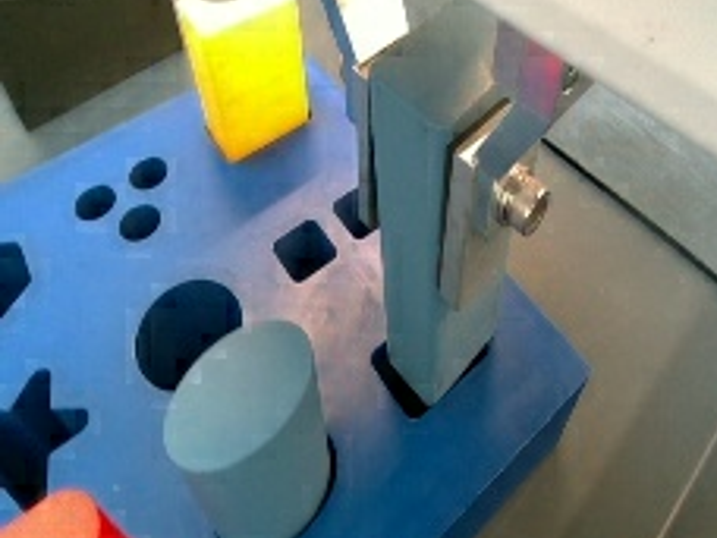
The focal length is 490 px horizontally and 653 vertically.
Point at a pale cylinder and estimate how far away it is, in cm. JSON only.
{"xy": [246, 438], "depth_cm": 12.7}
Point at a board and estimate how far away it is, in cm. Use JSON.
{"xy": [473, 438], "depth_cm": 18.3}
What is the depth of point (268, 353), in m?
0.14
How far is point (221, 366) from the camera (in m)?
0.14
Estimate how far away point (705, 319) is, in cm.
27.3
